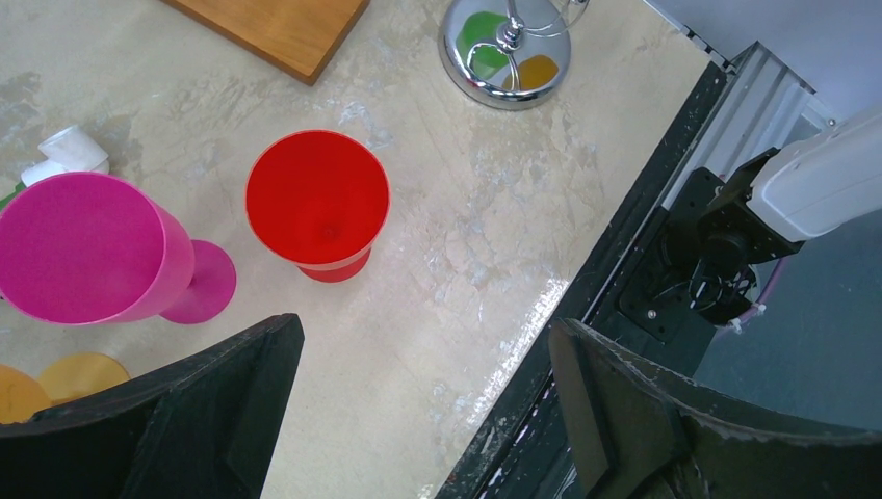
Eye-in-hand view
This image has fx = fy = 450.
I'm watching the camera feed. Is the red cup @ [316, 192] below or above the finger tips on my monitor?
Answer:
above
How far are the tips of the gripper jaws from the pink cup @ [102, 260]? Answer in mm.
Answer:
approx. 270mm
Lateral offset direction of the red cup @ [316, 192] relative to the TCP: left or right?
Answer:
left
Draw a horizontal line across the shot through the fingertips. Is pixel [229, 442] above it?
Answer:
no
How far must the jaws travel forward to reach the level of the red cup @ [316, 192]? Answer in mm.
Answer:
approx. 173mm
